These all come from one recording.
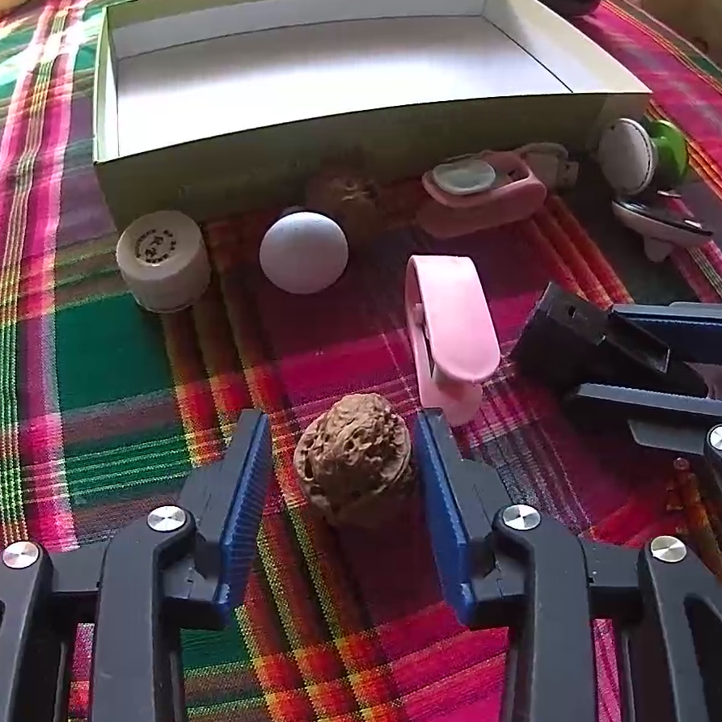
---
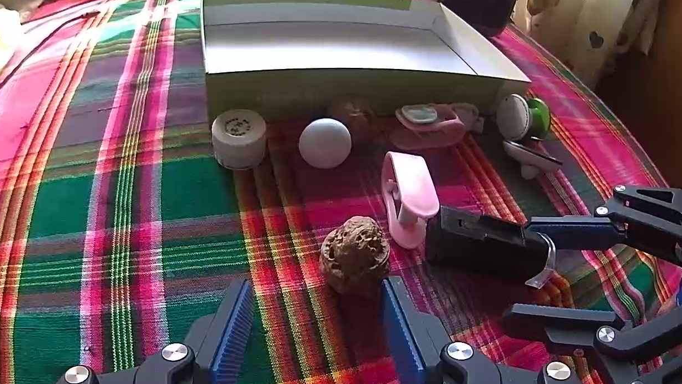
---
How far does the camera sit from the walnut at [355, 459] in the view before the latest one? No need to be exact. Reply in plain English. About 4 in from the camera.
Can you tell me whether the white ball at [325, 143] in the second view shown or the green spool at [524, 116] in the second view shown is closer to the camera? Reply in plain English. Should be the white ball.
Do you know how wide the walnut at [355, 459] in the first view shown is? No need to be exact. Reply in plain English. That'd be about 1 in.
